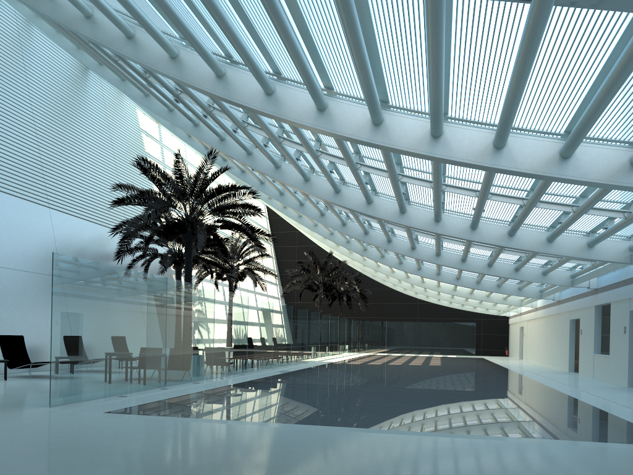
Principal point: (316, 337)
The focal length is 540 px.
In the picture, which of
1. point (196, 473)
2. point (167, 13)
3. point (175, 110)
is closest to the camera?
point (196, 473)

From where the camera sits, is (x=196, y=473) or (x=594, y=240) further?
(x=594, y=240)

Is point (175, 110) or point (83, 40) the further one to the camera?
point (175, 110)

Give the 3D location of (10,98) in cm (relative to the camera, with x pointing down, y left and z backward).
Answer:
(-818, 1045, -1838)

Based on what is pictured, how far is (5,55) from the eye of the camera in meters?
18.6

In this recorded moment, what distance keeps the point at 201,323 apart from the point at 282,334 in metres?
7.87

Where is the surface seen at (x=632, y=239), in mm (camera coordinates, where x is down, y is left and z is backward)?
(-2448, -7822, -13358)

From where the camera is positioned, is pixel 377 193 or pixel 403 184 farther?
pixel 377 193

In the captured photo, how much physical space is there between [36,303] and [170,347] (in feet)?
23.7

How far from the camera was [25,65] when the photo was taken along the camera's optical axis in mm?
19485

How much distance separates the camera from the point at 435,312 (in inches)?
1755

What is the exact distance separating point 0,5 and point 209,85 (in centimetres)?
1522

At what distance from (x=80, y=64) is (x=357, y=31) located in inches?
854

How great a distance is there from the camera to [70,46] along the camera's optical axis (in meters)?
16.9

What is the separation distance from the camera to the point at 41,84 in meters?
20.2

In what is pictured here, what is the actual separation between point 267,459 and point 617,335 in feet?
49.2

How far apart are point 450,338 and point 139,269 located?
2659cm

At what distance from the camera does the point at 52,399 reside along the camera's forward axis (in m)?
9.24

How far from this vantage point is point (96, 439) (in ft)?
21.5

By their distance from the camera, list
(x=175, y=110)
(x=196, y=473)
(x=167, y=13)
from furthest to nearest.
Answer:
1. (x=175, y=110)
2. (x=167, y=13)
3. (x=196, y=473)

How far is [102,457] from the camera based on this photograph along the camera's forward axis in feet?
18.4

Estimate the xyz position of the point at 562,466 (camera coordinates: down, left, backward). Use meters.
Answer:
(1.35, -2.57, -5.64)

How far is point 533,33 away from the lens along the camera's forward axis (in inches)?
200
